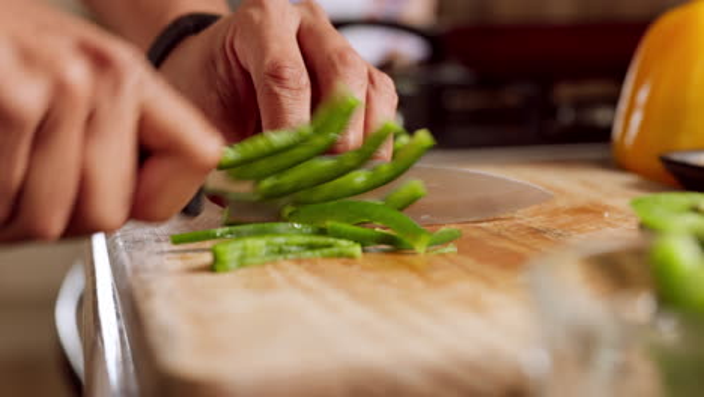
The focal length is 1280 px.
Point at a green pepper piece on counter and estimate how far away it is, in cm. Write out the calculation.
Location: (247, 232)
Endpoints: (172, 236), (322, 229)
Apparent size = sqrt((322 - 172)^2 + (236 - 229)^2) = 150 px
Real size: about 5.5 cm
Distance from the camera = focal length * real size / apparent size = 1280 * 5.5 / 150 = 46.9 cm
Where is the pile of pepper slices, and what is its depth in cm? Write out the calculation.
Location: (322, 194)
Endpoints: (172, 236), (421, 182)
Apparent size = sqrt((421 - 172)^2 + (236 - 182)^2) = 255 px
Real size: about 9.5 cm
Distance from the camera = focal length * real size / apparent size = 1280 * 9.5 / 255 = 47.7 cm
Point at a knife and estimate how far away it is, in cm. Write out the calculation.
Location: (435, 205)
Endpoints: (212, 187), (549, 193)
Apparent size = sqrt((549 - 212)^2 + (193 - 187)^2) = 337 px
Real size: about 13.7 cm
Distance from the camera = focal length * real size / apparent size = 1280 * 13.7 / 337 = 52.0 cm
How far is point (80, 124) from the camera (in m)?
0.362
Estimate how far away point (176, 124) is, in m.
0.372
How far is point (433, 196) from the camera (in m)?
0.515
